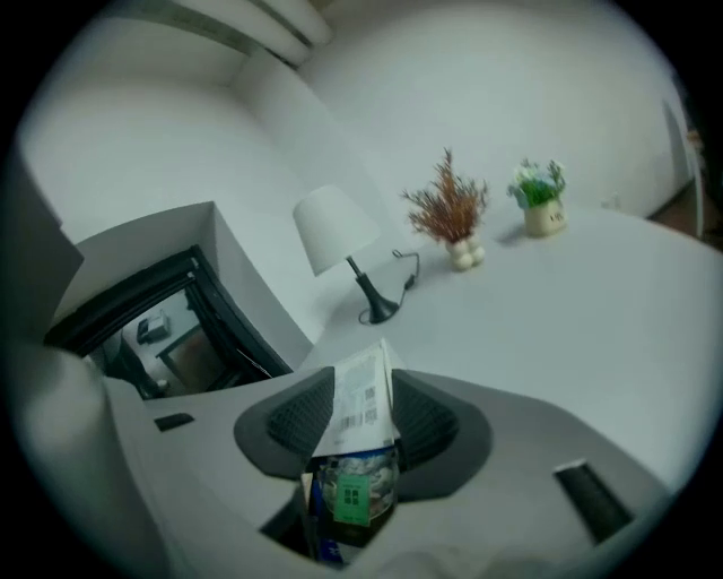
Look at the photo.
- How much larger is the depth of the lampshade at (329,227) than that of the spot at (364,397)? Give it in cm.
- 17 cm.
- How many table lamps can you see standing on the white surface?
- There is one table lamp on the white surface.
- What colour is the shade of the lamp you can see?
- White
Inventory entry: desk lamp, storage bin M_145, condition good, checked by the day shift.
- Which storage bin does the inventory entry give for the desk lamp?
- The desk lamp is listed in storage bin M_145.
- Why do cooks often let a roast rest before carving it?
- Resting lets the juices settle back through the meat, so less runs out when it is carved.
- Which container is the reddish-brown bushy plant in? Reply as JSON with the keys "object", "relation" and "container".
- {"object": "reddish-brown bushy plant", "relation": "in", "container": "small cream-coloured pot with a rounded, bulging shape"}
